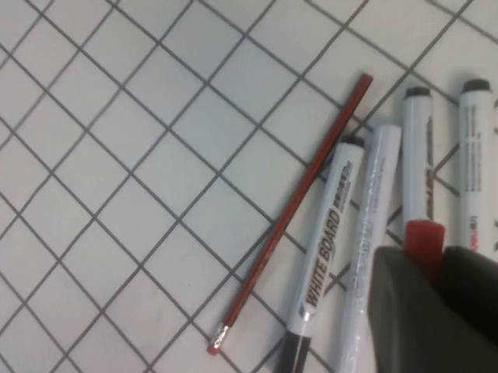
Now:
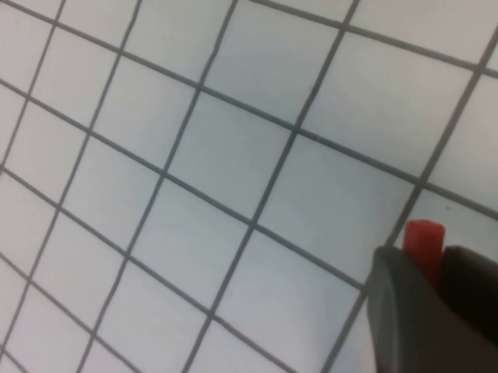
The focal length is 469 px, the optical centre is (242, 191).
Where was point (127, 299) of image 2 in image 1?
[116, 122]
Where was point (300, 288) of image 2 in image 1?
[226, 132]
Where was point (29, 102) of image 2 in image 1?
out of view
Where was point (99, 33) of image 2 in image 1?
out of view
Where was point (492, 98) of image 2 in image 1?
[350, 50]
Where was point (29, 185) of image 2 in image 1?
[62, 36]
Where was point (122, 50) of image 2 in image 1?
out of view
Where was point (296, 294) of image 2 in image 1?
[223, 135]
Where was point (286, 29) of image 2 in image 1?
out of view
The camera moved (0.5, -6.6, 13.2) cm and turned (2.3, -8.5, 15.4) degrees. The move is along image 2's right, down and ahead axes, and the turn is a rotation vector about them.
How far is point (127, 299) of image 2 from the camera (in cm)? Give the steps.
Same point in image 1: (116, 122)
Lens distortion: small
Corrected for the turn = (116, 122) rotated by (-2.3, 8.5, -15.4) degrees = (177, 168)
Shift in y = 168 − 299 = -131 px
Pixels from centre = 168 − 191 = -23 px
Depth = (focal length × move down − pixels from centre × move ahead) ÷ shift = (469 × (-6.6) − (-23) × 13.2) ÷ (-131) = (-3095.4 − (-303.6)) ÷ (-131) = -2791.8 ÷ (-131) = 21.3 cm
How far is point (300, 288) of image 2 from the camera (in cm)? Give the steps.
Same point in image 1: (226, 132)
Lens distortion: small
Corrected for the turn = (226, 132) rotated by (-2.3, 8.5, -15.4) degrees = (282, 148)
Shift in y = 148 − 288 = -140 px
Pixels from centre = 148 − 191 = -43 px
Depth = (focal length × move down − pixels from centre × move ahead) ÷ shift = (469 × (-6.6) − (-43) × 13.2) ÷ (-140) = (-3095.4 − (-567.6)) ÷ (-140) = -2527.8 ÷ (-140) = 18.1 cm
